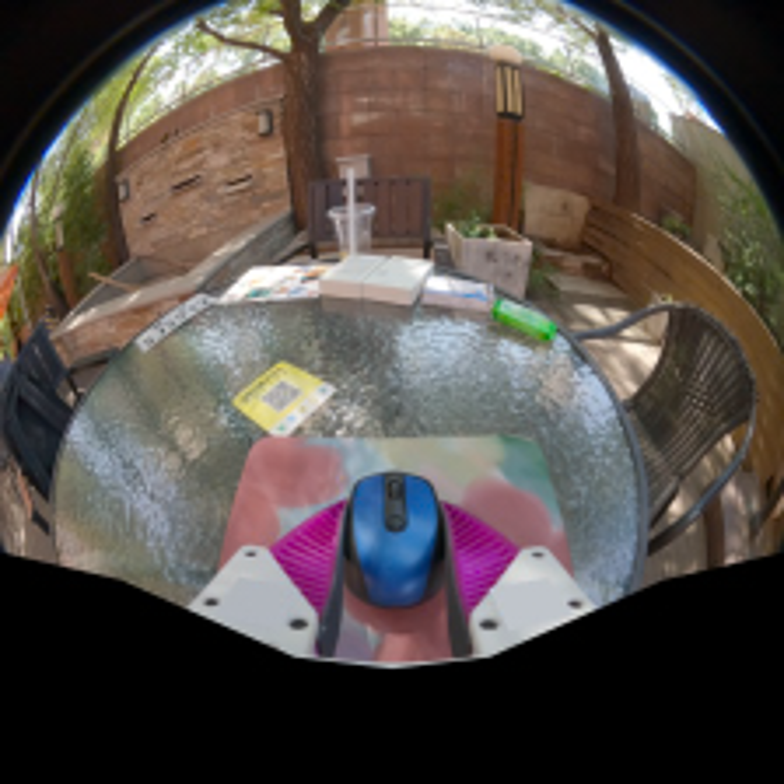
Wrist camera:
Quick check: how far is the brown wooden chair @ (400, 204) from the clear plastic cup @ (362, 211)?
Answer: 65.0 centimetres.
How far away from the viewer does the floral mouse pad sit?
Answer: 22.7 centimetres.
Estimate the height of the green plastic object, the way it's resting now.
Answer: 1.8 centimetres.
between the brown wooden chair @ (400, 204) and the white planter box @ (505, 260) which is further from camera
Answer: The white planter box.
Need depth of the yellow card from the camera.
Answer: 29.7 centimetres.
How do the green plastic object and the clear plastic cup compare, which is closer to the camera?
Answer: The green plastic object.
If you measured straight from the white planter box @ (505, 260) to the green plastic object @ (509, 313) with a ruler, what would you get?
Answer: 133.7 centimetres.
